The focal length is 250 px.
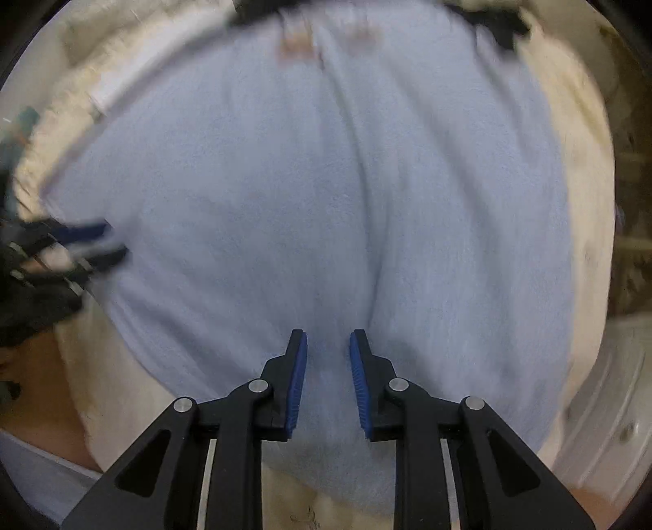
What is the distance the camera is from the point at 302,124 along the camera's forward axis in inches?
6.27

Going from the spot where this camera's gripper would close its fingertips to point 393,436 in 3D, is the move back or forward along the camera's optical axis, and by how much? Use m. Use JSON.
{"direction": "back", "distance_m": 0.064}

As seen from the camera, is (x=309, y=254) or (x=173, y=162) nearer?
(x=309, y=254)

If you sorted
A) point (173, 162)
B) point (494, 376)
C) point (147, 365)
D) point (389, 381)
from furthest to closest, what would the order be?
1. point (173, 162)
2. point (147, 365)
3. point (494, 376)
4. point (389, 381)

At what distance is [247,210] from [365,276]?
83 mm

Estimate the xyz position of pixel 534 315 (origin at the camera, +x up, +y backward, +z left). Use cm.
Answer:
(-2.4, -10.6, -12.2)

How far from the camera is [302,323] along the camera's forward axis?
5.08 inches

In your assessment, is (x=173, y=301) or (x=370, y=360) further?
(x=173, y=301)

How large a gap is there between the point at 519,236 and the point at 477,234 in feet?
0.10

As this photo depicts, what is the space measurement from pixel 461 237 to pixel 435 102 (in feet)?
0.37

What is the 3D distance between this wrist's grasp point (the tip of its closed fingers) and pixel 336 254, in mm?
47

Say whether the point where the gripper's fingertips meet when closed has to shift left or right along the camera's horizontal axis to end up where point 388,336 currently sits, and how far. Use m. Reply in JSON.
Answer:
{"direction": "right", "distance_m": 0.031}

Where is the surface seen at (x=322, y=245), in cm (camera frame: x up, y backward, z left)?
(1.5, -13.5, 0.0)

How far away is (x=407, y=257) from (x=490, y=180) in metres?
0.08

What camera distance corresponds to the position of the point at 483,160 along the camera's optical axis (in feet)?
0.42

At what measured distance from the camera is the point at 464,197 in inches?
5.02

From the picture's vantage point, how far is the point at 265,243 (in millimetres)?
141

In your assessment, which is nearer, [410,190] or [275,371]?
[275,371]

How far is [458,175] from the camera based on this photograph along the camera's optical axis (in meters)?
0.13

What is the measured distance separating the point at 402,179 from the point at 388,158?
1.8 cm

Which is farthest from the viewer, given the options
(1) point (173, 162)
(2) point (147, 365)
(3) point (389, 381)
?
(1) point (173, 162)

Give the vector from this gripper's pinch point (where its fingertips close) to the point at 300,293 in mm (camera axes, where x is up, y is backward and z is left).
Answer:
(26, -3, 13)

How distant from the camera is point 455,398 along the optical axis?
0.349ft

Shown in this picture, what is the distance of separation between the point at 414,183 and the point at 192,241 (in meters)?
0.14

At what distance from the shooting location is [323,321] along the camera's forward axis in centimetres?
12.8

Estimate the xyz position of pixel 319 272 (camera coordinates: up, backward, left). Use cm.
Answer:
(0.1, -13.3, 0.2)

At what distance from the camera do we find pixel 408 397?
70 millimetres
